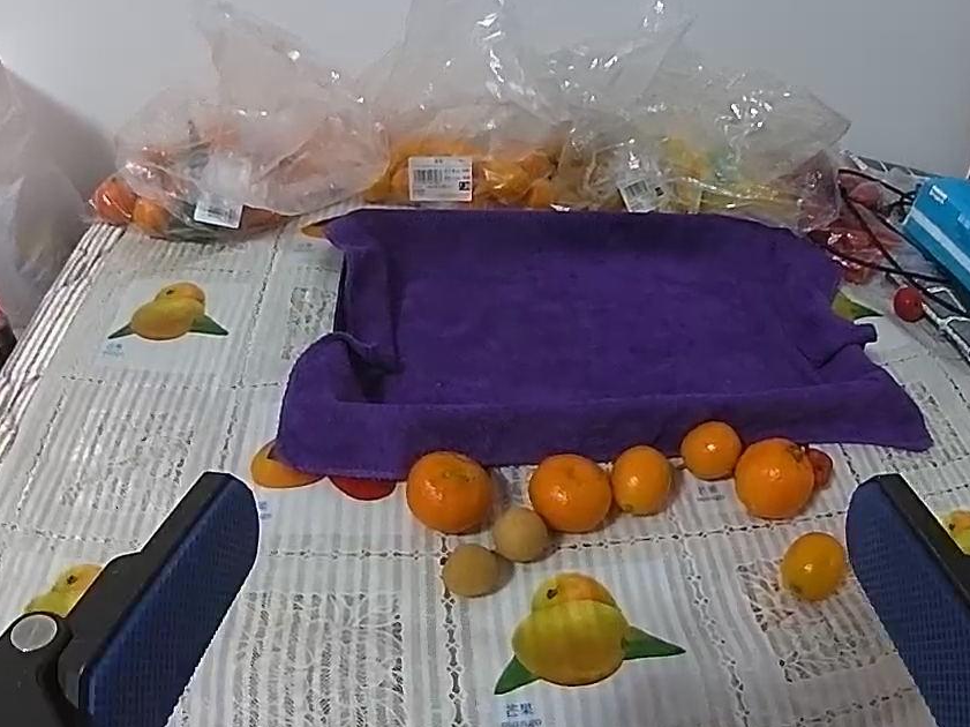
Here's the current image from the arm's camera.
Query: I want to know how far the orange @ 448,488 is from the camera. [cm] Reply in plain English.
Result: The distance from the camera to the orange @ 448,488 is 32.7cm.
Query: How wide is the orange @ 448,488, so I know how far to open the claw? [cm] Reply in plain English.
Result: The orange @ 448,488 is roughly 4.2cm across.
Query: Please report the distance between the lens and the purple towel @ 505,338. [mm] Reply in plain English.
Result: The range from the camera to the purple towel @ 505,338 is 463mm.
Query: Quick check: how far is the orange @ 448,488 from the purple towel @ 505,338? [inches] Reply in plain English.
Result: The orange @ 448,488 and the purple towel @ 505,338 sit about 5.9in from each other.
